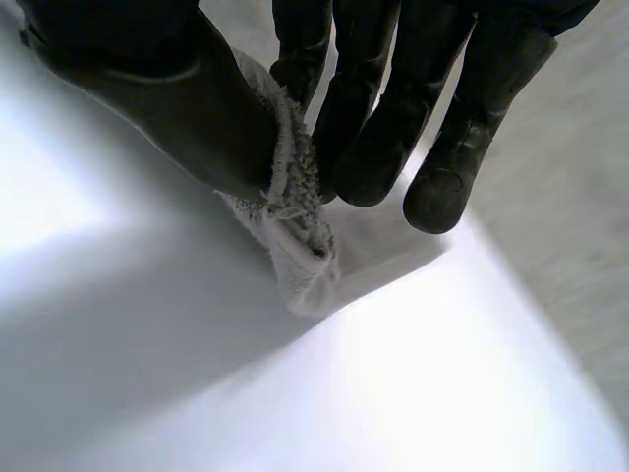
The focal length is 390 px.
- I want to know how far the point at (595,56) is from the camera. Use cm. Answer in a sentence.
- In this image, the depth of the point at (595,56) is roughly 47.9 centimetres.
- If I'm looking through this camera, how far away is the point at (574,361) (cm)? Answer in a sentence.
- The camera is separated from the point at (574,361) by 55.2 centimetres.
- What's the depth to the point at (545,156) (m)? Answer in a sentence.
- From the viewpoint of this photo, the point at (545,156) is 0.531 metres away.
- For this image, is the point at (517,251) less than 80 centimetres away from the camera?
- Yes
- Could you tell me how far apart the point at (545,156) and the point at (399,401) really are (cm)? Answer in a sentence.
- Taking depth into account, the point at (545,156) and the point at (399,401) are 44.8 centimetres apart.
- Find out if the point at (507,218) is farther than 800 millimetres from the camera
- No
